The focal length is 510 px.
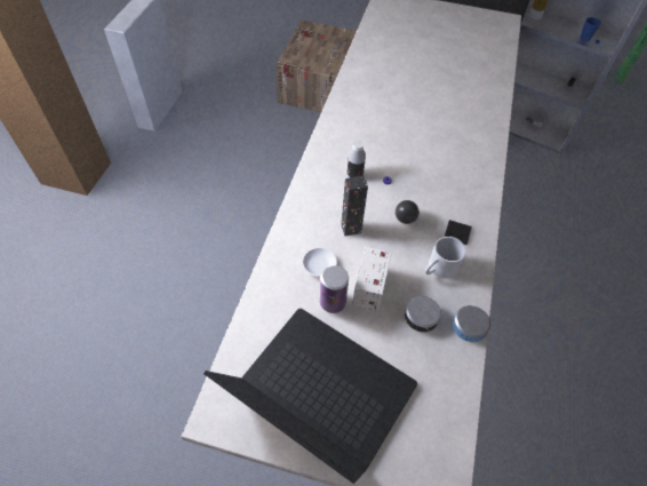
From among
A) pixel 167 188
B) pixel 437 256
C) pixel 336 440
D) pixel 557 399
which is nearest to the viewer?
pixel 336 440

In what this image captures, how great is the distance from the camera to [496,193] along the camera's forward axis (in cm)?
150.7

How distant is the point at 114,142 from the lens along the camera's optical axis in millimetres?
2679

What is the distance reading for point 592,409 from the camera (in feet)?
6.31

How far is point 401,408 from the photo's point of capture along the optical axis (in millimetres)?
1118

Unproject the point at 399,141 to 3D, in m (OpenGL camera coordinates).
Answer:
(0.241, 0.322, -1.625)

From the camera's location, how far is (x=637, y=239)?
7.872ft

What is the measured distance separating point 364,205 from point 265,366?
46.5 centimetres

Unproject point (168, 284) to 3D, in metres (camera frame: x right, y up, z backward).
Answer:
(-0.658, -0.175, -2.193)

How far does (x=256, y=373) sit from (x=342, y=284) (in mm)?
278

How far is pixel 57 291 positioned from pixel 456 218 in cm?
167.0

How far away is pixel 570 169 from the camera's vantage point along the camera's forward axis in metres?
2.65

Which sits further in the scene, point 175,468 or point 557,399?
point 557,399

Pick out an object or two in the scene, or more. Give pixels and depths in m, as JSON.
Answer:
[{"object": "box", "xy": [353, 205], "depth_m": 1.298}, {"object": "ball", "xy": [407, 212], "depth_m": 1.381}, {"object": "bowl", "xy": [318, 260], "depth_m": 1.349}, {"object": "laptop", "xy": [324, 392], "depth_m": 1.134}]

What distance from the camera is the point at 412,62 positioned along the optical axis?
6.127ft

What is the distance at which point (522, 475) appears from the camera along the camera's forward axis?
5.847 ft

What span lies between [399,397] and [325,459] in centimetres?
30.8

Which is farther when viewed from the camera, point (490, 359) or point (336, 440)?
point (490, 359)
